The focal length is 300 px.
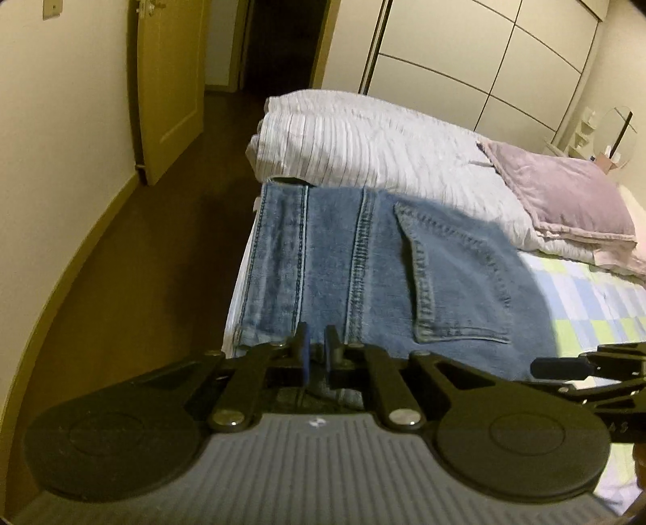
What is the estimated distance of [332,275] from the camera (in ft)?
0.689

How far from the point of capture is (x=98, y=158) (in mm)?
1073

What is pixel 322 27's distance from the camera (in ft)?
5.023

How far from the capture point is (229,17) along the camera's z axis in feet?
7.164

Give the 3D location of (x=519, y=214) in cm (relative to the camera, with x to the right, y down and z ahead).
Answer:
(54.8, -12.8, 69.4)

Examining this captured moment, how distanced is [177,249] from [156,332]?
421 mm

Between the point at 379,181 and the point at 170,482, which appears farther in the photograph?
the point at 379,181

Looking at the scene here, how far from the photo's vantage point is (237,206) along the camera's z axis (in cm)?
152.4

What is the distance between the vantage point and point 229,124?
7.236 ft

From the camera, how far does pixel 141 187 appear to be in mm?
1505

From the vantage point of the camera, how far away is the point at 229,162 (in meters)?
1.807

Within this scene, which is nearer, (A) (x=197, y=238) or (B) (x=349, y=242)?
(B) (x=349, y=242)

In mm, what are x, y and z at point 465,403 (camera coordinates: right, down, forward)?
(36, 34, 62)

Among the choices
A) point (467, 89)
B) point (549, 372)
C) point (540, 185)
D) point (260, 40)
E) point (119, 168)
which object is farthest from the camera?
point (260, 40)

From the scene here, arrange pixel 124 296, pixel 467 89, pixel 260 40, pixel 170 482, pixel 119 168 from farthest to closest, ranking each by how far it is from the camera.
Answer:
pixel 260 40, pixel 467 89, pixel 119 168, pixel 124 296, pixel 170 482

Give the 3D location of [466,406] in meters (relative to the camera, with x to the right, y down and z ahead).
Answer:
(0.035, 0.034, 0.060)

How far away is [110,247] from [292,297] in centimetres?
138.4

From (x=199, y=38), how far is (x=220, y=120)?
32.69 inches

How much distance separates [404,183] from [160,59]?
1.424 meters

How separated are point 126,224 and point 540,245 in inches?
67.20

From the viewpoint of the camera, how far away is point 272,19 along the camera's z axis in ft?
7.603

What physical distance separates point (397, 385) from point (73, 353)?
1.240 m

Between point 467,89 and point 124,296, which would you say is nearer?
point 124,296
